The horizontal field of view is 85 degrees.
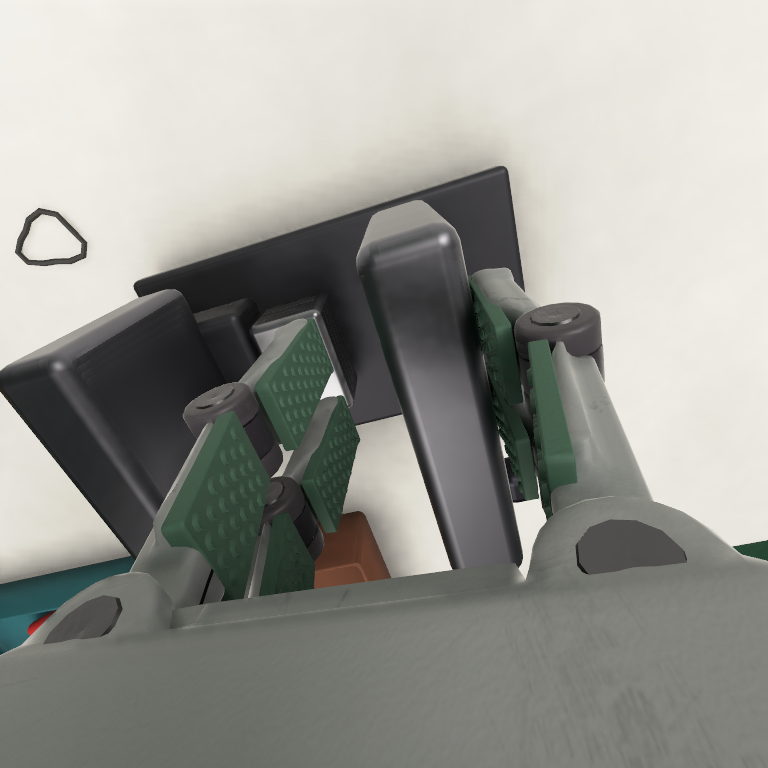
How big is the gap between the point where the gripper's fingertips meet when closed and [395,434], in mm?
196

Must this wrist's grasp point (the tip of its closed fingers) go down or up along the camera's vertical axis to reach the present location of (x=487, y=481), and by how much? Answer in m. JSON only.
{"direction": "down", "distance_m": 0.030}

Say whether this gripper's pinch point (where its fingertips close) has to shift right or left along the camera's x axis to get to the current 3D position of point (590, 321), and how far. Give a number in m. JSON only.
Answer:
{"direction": "right", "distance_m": 0.031}

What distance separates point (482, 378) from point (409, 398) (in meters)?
0.02

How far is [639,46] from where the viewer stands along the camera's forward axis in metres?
0.21

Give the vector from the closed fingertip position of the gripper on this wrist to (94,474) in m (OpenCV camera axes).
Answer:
(-0.109, 0.030, 0.019)

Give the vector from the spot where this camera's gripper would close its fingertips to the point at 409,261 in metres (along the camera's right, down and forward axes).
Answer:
(0.000, -0.033, -0.024)

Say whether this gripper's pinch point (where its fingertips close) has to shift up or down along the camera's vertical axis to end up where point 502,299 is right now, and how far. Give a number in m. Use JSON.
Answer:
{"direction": "up", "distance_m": 0.022}

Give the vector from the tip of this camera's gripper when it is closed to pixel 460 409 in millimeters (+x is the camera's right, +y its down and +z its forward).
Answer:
(16, 6, -4)

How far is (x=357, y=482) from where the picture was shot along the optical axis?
343mm

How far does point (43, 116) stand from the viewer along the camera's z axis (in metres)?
0.23

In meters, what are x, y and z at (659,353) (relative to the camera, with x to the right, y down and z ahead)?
(0.189, -0.021, 0.289)

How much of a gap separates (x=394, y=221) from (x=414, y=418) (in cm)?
6.2

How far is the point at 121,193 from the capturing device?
246 mm

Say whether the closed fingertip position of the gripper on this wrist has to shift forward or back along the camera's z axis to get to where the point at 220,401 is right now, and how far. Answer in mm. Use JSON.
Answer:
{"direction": "back", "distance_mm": 36}

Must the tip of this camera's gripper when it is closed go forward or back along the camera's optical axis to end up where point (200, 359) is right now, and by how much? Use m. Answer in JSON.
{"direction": "forward", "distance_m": 0.078}

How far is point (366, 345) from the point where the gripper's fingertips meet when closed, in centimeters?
13.3

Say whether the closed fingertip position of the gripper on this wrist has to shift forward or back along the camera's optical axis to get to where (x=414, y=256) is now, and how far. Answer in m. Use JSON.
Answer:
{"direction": "back", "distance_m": 0.024}

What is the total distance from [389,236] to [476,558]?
116 millimetres

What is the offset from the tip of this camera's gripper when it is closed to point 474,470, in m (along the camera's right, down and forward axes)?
(0.022, 0.026, 0.006)
